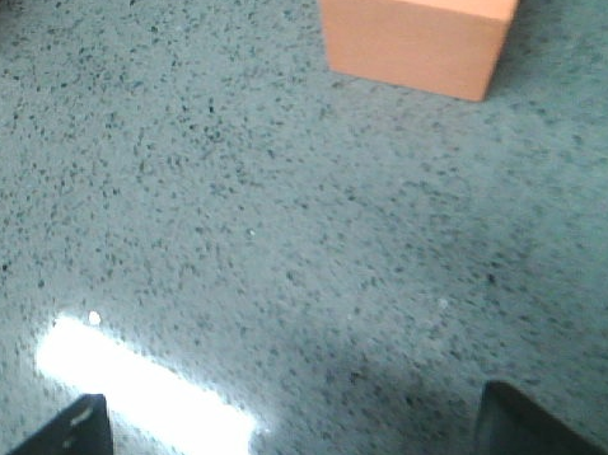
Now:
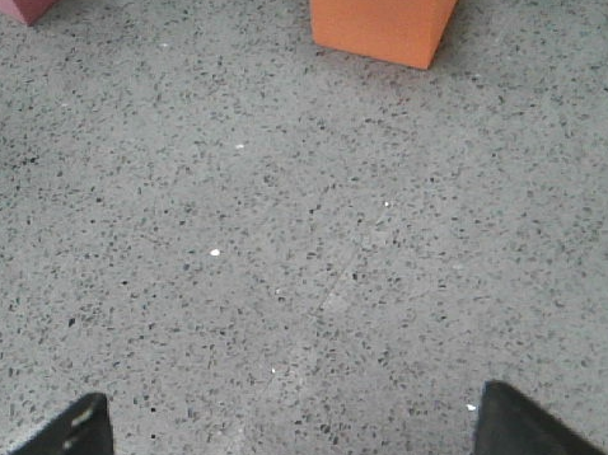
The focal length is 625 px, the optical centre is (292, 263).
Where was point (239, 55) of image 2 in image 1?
[234, 94]
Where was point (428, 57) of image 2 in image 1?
[481, 92]
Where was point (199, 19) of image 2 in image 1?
[173, 41]
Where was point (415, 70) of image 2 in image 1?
[464, 103]
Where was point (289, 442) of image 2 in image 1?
out of view
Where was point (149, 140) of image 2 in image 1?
[141, 232]
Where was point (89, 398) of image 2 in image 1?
on the gripper
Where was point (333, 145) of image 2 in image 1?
[369, 224]
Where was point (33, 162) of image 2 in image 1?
[6, 272]
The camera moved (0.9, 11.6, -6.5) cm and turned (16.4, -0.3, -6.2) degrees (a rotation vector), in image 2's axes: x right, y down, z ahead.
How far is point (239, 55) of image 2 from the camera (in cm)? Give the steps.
Match in image 1: (234, 94)
Lens distortion: small
With the camera's turn undone = (234, 94) rotated by (-16.4, 0.3, 6.2) degrees = (248, 272)
Parallax in y = 272 − 55 = 217 px
Pixels from centre = 272 − 263 = 9 px
Depth = (focal length × move down − pixels from centre × move ahead) / parallax = (625 × 11.6 − 9 × (-6.5)) / 217 = (7250 − (-58.5)) / 217 = 7308.5 / 217 = 33.7 cm
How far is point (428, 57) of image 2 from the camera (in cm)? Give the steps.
Match in image 1: (481, 92)
Lens distortion: small
With the camera's turn undone = (481, 92) rotated by (-16.4, 0.3, 6.2) degrees = (486, 295)
Parallax in y = 295 − 57 = 238 px
Pixels from centre = 295 − 263 = 32 px
Depth = (focal length × move down − pixels from centre × move ahead) / parallax = (625 × 11.6 − 32 × (-6.5)) / 238 = (7250 − (-208)) / 238 = 7458 / 238 = 31.3 cm
